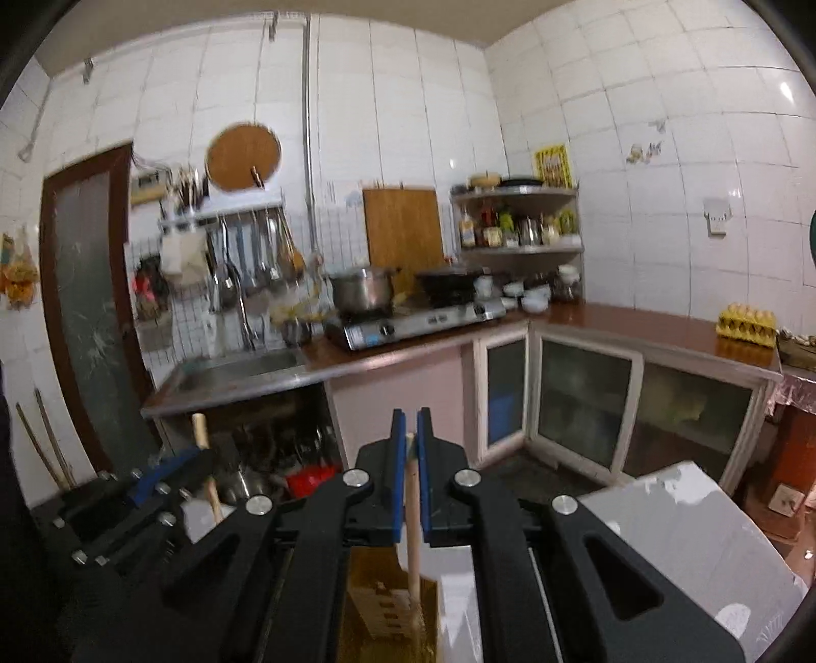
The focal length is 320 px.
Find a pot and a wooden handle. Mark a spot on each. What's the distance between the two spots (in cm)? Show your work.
Pot: pixel (361, 288), depth ~ 115.0 cm
Wooden handle: pixel (199, 422), depth ~ 15.5 cm
Difference across the image ~ 22.9 cm
Depth difference = 115.0 - 15.5 = 99.5 cm
Total distance = sqrt(difference across the image**2 + depth difference**2) = sqrt(22.9**2 + 99.5**2) = 102.1 cm
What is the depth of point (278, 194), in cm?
124.3
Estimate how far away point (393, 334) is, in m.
1.093
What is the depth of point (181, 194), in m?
1.004
